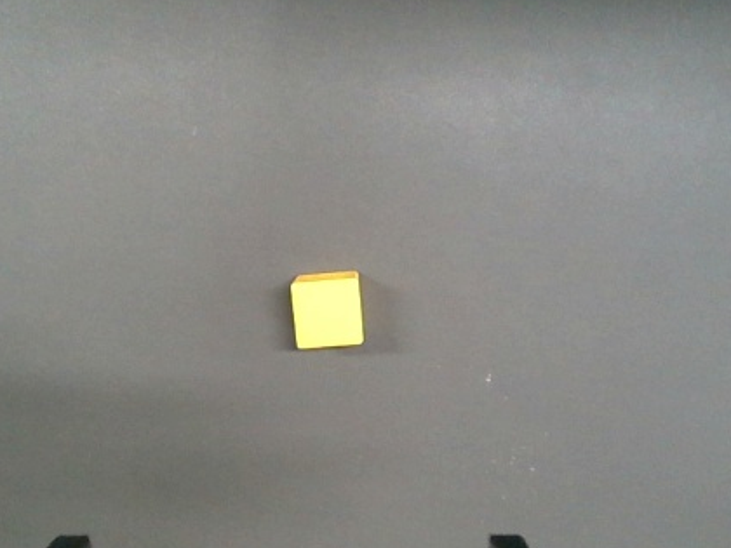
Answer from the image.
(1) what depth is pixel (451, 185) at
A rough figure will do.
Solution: approx. 543 mm
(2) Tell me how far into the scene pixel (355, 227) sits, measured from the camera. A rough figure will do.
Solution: approx. 545 mm
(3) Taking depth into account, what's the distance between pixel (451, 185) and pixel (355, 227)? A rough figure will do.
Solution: approx. 82 mm
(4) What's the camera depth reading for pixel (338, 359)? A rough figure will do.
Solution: approx. 556 mm
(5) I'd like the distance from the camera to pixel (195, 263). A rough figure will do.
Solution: approx. 545 mm
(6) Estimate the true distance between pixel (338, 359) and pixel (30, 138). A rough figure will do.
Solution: approx. 307 mm
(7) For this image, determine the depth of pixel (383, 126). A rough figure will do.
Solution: approx. 537 mm
